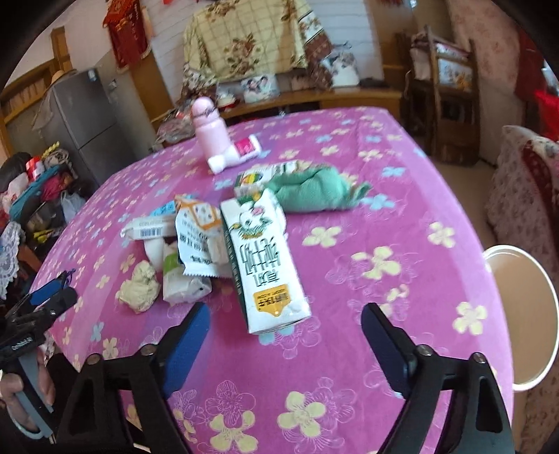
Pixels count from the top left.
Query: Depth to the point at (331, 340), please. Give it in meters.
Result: 0.164 meters
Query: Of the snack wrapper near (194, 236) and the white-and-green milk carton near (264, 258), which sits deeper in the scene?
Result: the snack wrapper
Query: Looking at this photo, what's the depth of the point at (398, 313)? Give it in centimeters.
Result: 16.3 centimeters
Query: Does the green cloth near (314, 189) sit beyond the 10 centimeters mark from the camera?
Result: yes
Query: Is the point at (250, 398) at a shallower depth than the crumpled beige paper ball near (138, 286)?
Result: yes
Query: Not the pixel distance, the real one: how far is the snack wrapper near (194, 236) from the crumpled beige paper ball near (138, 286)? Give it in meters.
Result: 0.094 meters
